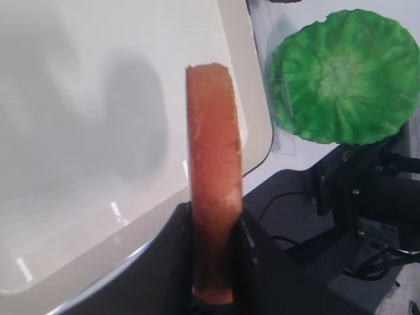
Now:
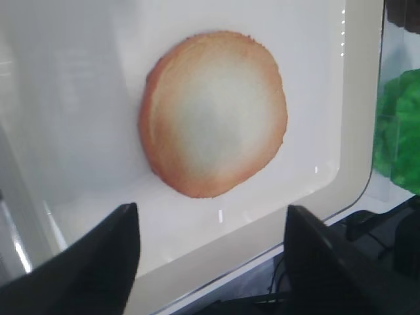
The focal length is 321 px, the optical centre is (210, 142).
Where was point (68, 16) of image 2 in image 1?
out of view
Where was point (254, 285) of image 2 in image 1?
hidden
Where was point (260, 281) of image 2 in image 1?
hidden
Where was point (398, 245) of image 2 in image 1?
[333, 197]
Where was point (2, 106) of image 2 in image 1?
out of view
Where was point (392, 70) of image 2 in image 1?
[277, 39]
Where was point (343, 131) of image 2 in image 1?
[242, 99]
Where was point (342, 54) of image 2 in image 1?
[222, 31]
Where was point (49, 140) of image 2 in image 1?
out of view
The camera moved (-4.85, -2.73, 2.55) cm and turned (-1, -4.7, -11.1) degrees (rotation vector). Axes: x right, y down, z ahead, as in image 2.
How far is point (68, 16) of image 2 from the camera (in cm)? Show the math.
Match in image 1: out of view, so can't triangulate
Depth by eye ≈ 14.3 cm
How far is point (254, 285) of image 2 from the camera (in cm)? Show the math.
Match in image 1: hidden, so can't triangulate
Depth by eye ≈ 58.7 cm
